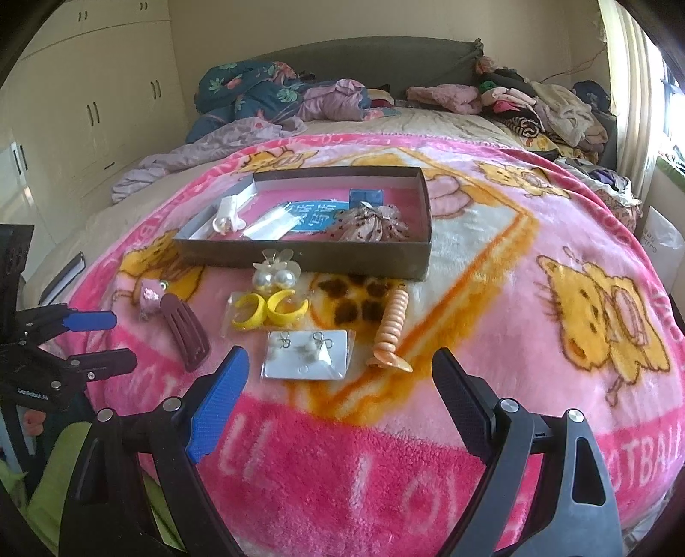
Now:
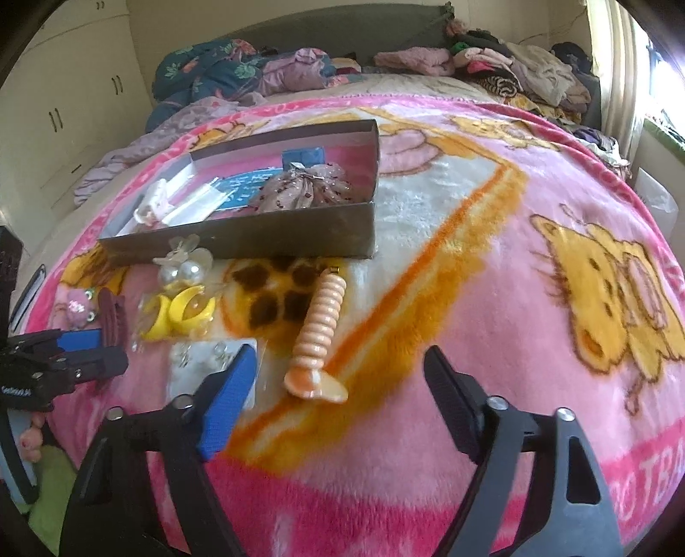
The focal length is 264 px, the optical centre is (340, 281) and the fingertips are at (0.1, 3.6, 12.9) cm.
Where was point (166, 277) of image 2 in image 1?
[261, 280]
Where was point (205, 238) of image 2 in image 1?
[295, 253]
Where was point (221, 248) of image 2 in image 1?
[305, 263]
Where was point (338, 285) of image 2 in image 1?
[404, 297]
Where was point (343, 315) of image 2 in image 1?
[406, 319]
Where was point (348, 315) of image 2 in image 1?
[408, 319]
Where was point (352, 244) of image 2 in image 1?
[411, 270]
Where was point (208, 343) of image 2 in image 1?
[305, 332]
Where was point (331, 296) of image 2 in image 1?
[400, 304]
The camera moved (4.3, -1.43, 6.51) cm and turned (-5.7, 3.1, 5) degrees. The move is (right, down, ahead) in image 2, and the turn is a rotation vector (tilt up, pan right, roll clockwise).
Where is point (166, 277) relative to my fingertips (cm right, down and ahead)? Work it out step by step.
Match in image 1: (261, 280)
Lens distortion: too large to triangulate
Estimated depth ≈ 16.4 cm
Right of the camera ≈ -12.8 cm
Down from the camera ≈ -0.3 cm
Offset = (right, down, depth) - fingertips = (-12.8, -0.3, 16.4) - (0.1, 3.6, 12.9) = (-12.9, -3.9, 3.5) cm
Would closing now pinch that exact spot? no
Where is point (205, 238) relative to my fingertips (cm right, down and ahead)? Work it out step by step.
Match in image 1: (295, 253)
Lens distortion: too large to triangulate
Estimated depth ≈ 17.4 cm
Right of the camera ≈ -9.9 cm
Down from the camera ≈ -3.2 cm
Offset = (right, down, depth) - fingertips = (-9.9, -3.2, 17.4) - (0.1, 3.6, 12.9) = (-10.0, -6.8, 4.5) cm
Would closing now pinch that exact spot? no
